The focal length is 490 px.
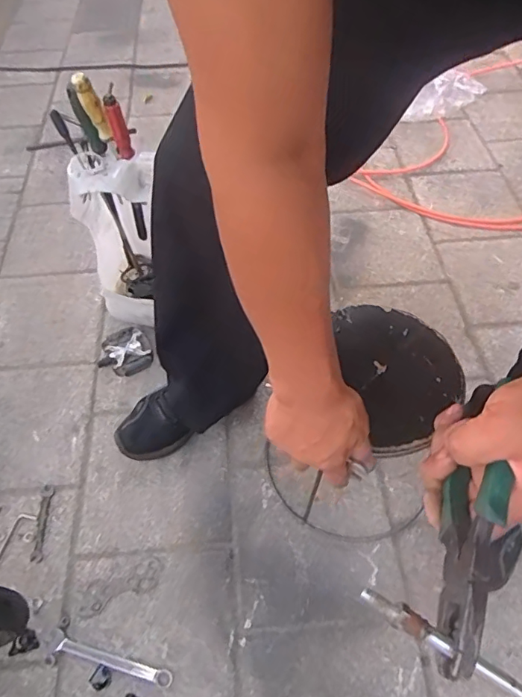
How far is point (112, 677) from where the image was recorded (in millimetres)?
668

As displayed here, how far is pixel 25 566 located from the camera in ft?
2.464

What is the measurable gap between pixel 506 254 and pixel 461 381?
25.12 inches

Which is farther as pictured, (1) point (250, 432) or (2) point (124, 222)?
(2) point (124, 222)

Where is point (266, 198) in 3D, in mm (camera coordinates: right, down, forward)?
(4, -98, 321)

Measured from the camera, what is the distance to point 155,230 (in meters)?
0.576

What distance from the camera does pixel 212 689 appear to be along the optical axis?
2.166ft

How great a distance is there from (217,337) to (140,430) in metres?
0.224

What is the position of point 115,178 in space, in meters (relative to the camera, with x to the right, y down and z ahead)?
(-0.230, -0.269, 0.782)

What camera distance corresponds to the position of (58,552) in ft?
2.510

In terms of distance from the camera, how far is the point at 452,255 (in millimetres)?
1119

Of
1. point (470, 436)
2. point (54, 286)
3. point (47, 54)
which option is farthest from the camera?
point (47, 54)

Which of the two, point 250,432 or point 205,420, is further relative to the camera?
point 250,432

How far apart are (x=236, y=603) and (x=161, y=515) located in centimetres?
18.0

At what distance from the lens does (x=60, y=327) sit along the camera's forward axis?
1.030 m

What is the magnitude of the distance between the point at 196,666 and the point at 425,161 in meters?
1.234

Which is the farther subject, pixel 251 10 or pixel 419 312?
pixel 419 312

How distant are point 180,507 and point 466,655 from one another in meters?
0.603

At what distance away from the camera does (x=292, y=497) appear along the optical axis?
806mm

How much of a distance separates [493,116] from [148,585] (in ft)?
4.920

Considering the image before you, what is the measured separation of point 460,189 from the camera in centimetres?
124.8

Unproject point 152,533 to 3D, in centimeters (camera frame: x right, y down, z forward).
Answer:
(-17.3, 29.4, 78.4)

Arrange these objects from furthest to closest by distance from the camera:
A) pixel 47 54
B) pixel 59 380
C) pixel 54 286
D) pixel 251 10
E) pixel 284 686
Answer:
pixel 47 54
pixel 54 286
pixel 59 380
pixel 284 686
pixel 251 10
